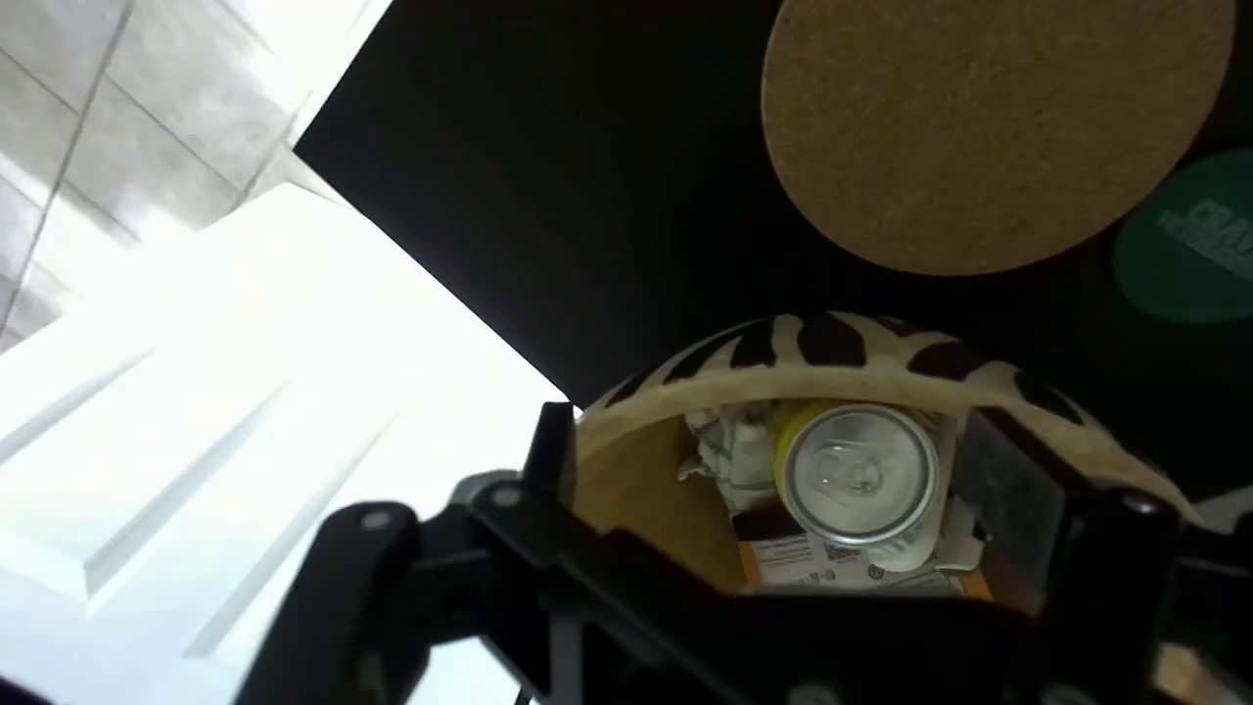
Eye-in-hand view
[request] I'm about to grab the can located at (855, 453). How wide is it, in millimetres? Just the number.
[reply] 57
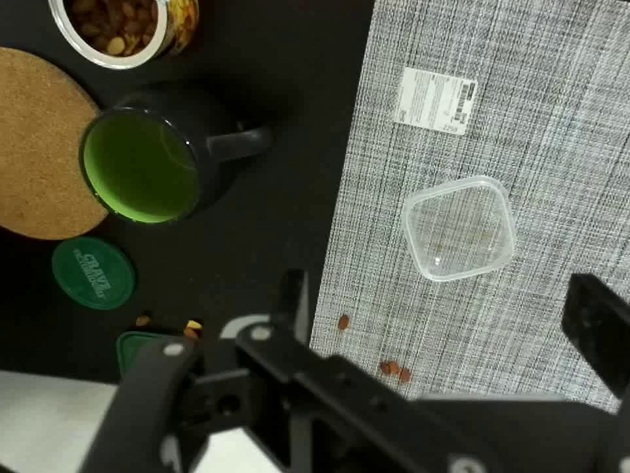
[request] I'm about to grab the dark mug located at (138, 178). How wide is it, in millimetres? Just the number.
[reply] 115
